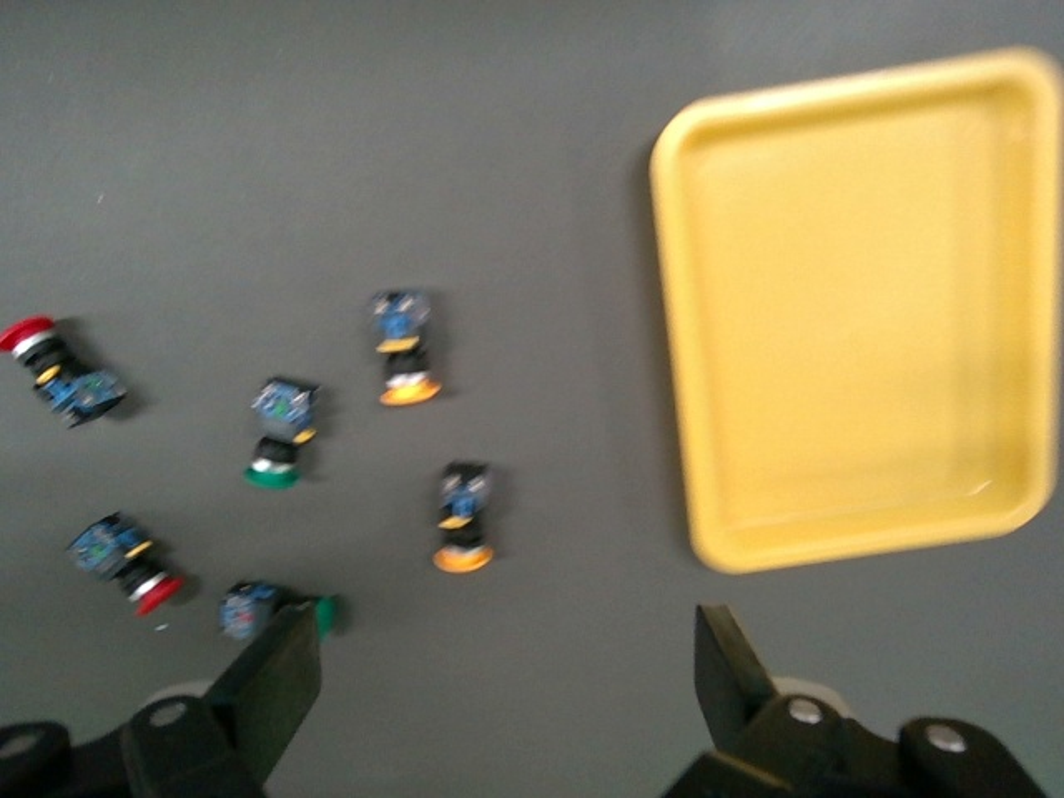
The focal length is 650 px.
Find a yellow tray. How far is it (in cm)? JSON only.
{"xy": [865, 308], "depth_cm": 46.6}
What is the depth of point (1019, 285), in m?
0.449
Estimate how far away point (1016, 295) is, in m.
0.452
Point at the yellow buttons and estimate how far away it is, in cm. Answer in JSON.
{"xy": [403, 353], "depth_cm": 45.0}
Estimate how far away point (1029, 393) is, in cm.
46.0
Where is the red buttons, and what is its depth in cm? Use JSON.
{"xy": [59, 374], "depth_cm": 45.1}
